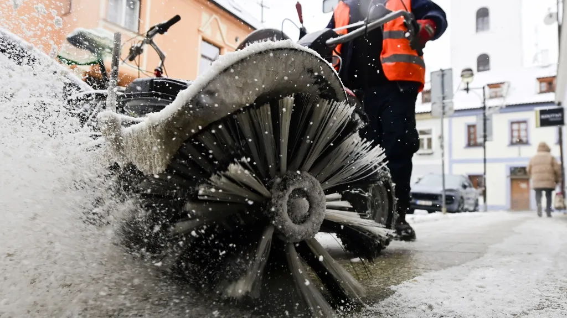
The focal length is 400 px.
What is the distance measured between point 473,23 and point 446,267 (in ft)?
107

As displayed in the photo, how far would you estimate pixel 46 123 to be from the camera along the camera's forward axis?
4.04ft

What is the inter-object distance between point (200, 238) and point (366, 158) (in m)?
0.61

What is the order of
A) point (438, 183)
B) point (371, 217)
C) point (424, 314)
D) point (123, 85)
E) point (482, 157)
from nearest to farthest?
point (424, 314)
point (123, 85)
point (371, 217)
point (438, 183)
point (482, 157)

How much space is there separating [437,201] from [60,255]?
12.6 m

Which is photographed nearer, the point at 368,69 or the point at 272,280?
the point at 272,280

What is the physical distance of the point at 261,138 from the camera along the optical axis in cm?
107

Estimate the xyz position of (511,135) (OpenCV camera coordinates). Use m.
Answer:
(14.46, -1.51, 25.58)

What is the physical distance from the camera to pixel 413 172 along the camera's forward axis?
25672mm

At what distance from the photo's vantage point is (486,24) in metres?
29.8

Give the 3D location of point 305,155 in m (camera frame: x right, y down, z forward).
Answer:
(0.07, -0.01, 1.17)

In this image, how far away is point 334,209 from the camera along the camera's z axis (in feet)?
4.18

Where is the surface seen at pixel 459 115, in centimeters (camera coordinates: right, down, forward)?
(1153, -283, 2644)

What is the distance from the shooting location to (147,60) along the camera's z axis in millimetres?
2613

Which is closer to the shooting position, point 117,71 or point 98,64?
point 117,71

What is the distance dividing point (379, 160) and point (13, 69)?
1188 millimetres

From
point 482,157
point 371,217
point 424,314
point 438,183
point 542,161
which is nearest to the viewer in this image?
point 424,314

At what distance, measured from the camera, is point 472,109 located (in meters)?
26.0

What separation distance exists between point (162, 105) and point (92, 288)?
0.55 m

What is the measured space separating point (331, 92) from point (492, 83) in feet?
97.7

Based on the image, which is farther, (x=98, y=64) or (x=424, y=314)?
(x=98, y=64)

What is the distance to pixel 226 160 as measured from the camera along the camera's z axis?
3.37 feet

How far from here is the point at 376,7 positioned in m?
2.55
